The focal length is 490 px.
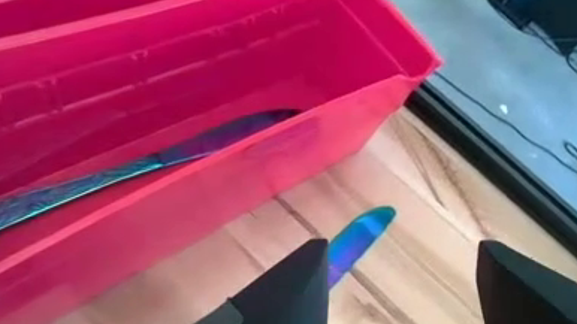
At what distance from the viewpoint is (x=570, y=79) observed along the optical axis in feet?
6.920

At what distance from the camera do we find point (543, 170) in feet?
5.801

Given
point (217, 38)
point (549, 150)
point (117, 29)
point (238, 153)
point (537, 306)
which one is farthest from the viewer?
point (549, 150)

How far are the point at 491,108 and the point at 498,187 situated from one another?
166.9 cm

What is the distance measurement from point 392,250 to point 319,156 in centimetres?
8.6

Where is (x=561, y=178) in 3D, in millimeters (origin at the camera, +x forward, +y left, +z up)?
(1768, -1070, -63)

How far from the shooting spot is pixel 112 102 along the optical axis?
0.291 meters

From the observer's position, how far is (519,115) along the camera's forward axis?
74.89 inches

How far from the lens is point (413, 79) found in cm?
27.9

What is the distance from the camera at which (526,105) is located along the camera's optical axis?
6.394 ft

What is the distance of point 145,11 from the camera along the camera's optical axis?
0.255 m

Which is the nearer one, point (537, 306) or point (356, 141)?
point (537, 306)

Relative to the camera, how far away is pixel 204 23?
28.3 cm

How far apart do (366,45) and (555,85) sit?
211.1 centimetres

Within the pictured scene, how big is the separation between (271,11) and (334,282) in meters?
0.175

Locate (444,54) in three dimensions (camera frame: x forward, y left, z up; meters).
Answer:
(2.005, -0.666, 0.459)

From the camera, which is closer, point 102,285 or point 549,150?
point 102,285

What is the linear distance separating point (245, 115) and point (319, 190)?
0.076 m

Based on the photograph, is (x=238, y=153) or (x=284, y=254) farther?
(x=284, y=254)

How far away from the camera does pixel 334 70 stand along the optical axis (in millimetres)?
359

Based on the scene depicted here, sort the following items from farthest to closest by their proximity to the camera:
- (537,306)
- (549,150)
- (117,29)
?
(549,150), (117,29), (537,306)

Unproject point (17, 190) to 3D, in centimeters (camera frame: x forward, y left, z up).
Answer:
(29.9, 15.2, -1.7)

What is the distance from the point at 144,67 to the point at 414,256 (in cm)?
21.0
